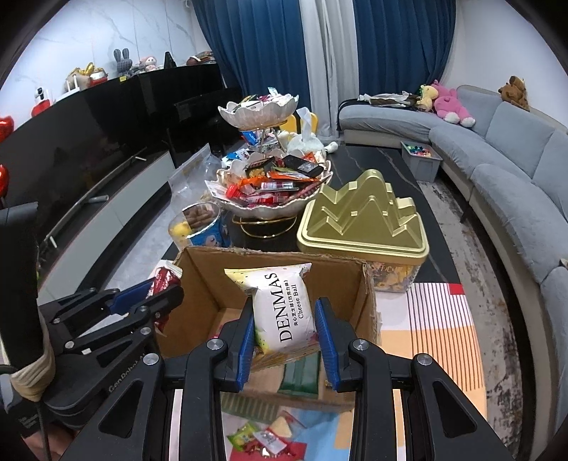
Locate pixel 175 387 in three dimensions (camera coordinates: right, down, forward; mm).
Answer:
(-42, 54, 62)

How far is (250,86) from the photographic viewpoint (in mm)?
1992

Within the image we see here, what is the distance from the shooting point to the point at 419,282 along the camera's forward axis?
355 mm

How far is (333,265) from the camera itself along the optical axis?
9.21 inches

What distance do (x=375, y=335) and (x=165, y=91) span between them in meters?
2.111

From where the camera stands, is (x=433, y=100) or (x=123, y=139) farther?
(x=433, y=100)

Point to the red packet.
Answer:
[163, 277]

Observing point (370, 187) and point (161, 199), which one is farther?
point (161, 199)

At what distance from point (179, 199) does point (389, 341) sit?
514mm

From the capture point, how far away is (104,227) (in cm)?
93.6

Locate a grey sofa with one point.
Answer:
[497, 167]

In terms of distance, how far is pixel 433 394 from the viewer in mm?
47

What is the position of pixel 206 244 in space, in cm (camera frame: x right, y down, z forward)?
(-12.5, 0.1, 32.5)

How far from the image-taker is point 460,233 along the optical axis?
947mm

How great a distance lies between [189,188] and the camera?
481 millimetres

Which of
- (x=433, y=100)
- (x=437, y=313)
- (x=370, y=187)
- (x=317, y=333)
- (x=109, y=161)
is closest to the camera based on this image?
(x=317, y=333)

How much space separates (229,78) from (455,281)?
282.7 cm

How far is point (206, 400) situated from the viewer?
0.050 meters

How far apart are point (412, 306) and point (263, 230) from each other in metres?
0.354
